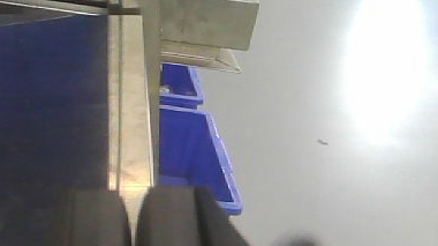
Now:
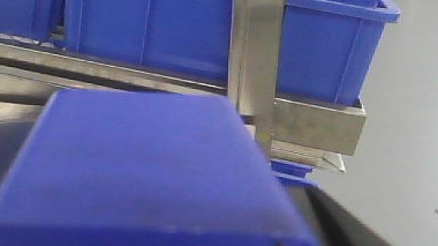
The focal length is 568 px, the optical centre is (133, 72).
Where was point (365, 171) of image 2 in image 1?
[250, 112]
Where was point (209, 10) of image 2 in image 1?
out of view
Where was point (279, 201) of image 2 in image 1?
on the gripper
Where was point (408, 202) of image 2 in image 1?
[292, 136]
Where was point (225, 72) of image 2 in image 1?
out of view
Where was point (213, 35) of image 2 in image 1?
out of view
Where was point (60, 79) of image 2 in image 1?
out of view
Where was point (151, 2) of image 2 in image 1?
out of view
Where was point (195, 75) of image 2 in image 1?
out of view
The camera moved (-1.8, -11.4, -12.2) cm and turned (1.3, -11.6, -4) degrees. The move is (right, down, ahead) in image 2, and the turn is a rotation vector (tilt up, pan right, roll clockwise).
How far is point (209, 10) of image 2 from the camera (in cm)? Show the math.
Same point in image 1: out of view, so can't triangulate
Depth ≈ 79.3 cm
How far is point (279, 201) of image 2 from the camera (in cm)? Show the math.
Same point in image 1: it moves with the camera, so can't triangulate
Depth ≈ 7.8 cm
